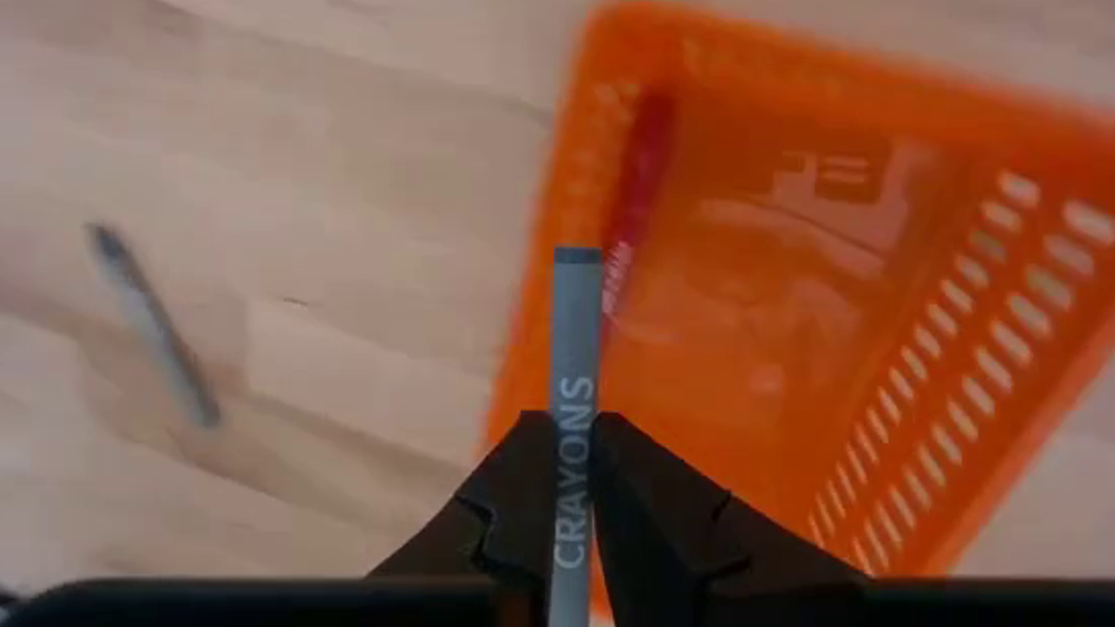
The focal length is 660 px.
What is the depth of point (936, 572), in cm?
15.9
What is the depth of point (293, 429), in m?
0.27
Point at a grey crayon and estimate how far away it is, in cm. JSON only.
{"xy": [141, 303], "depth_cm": 26.1}
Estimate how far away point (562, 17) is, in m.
0.18
